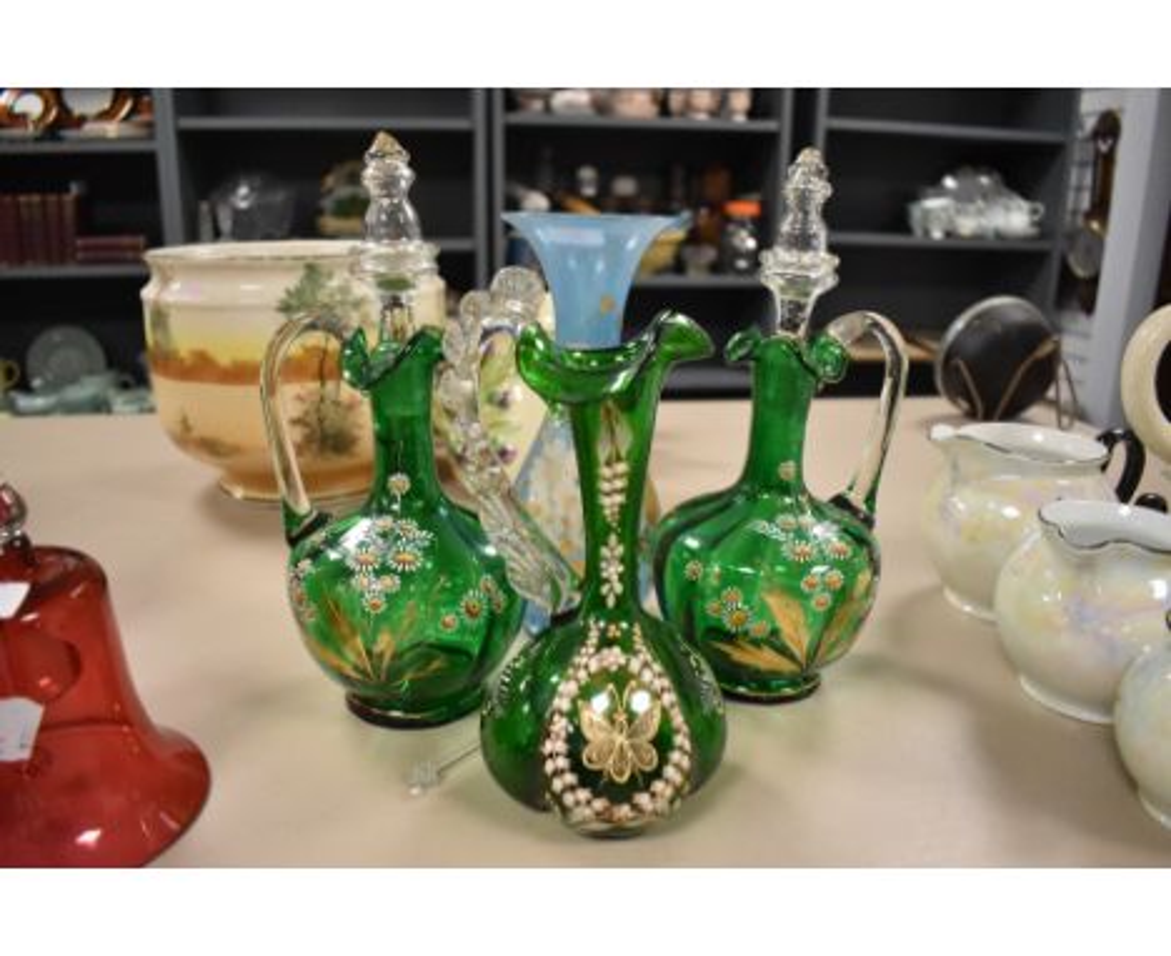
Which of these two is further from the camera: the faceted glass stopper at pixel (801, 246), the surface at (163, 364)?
The surface at (163, 364).
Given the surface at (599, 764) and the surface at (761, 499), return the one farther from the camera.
The surface at (761, 499).
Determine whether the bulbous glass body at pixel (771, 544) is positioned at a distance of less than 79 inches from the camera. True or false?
True.
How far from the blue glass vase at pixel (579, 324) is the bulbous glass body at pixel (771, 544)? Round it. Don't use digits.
Six inches.
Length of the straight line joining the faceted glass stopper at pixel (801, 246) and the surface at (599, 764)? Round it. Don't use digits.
Eleven inches.
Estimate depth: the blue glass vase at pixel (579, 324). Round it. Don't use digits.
Thirty-four inches.
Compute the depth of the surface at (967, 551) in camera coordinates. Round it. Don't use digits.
Thirty-seven inches.
